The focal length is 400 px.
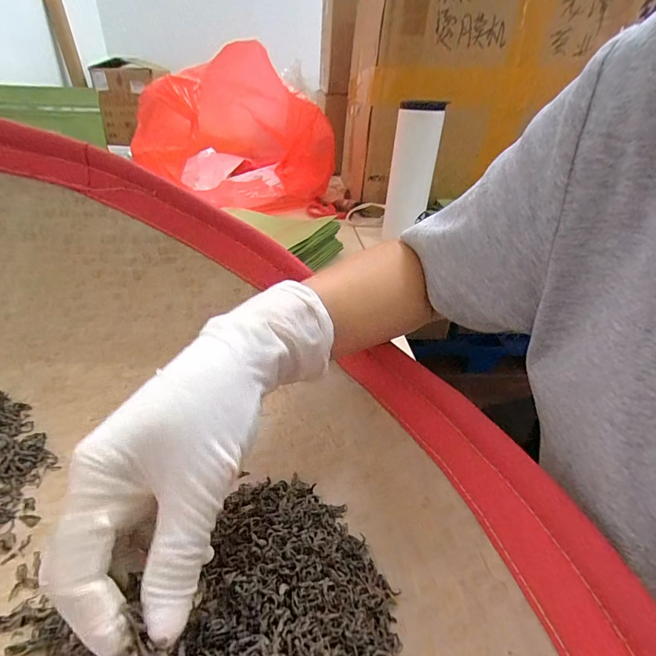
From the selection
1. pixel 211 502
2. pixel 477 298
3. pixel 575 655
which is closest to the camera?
pixel 211 502

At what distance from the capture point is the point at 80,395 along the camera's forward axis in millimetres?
330

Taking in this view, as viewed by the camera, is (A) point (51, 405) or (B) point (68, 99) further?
(B) point (68, 99)

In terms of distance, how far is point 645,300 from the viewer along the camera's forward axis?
0.191 meters

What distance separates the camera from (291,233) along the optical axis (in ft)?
2.166

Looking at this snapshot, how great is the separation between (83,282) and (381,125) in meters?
0.616

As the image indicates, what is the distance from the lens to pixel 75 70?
6.328 feet

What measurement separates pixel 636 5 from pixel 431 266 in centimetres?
77.1

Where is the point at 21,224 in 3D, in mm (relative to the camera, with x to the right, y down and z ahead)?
(-291, -98, 359)

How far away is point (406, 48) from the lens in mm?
683

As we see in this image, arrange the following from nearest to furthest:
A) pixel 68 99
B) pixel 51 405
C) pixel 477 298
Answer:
pixel 477 298, pixel 51 405, pixel 68 99

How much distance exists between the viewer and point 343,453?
11.76 inches

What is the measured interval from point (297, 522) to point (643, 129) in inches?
10.33

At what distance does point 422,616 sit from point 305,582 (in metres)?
0.065

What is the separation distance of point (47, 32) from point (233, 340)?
2.666 m

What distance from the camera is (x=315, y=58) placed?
1.442 meters

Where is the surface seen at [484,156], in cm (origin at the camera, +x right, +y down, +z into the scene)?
(30.3, -33.4, 80.0)

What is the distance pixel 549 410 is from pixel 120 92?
2452 mm

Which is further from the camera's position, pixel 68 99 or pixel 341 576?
pixel 68 99

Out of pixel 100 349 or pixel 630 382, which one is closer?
pixel 630 382

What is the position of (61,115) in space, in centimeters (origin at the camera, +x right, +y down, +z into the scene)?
(-43.6, -34.6, 62.4)

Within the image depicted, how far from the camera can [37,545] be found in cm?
22.1

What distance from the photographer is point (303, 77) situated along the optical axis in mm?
1342
